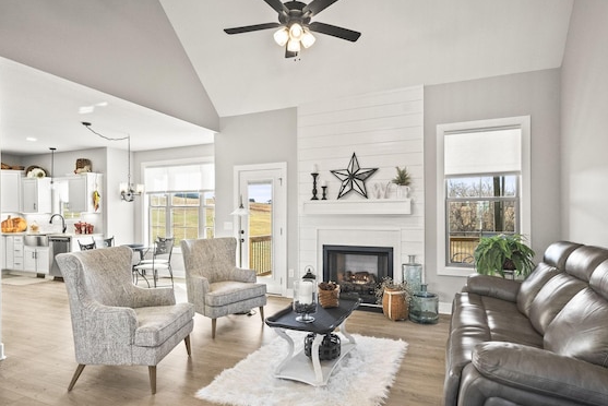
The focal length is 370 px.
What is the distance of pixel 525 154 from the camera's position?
13.7 feet

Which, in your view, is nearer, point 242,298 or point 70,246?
point 242,298

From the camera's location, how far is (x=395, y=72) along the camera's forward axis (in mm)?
4678

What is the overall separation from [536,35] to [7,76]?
5515mm

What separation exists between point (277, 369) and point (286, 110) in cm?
387

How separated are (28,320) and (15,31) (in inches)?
126

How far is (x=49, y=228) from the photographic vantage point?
8.34 meters

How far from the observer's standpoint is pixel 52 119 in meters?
5.58

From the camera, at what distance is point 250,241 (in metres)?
5.88

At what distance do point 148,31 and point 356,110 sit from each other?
9.25 ft

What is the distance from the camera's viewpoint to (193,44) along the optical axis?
513 centimetres

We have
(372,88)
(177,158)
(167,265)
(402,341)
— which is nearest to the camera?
(402,341)

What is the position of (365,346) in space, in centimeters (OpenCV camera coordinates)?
(57, 133, 335)

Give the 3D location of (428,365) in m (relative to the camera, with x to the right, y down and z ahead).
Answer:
(1.04, 1.36, 3.00)

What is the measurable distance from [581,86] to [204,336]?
14.3 ft

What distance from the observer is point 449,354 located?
6.63ft

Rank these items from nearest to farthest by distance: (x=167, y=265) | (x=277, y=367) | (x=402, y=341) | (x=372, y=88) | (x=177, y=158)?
(x=277, y=367) → (x=402, y=341) → (x=372, y=88) → (x=167, y=265) → (x=177, y=158)

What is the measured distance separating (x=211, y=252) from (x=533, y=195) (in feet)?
12.5

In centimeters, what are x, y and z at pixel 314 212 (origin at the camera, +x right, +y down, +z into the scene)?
(16, 13, 520)

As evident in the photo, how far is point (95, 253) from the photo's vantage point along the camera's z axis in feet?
10.0

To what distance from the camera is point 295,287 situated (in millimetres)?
2836

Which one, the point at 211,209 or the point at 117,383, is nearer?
the point at 117,383

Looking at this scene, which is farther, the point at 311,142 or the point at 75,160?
the point at 75,160
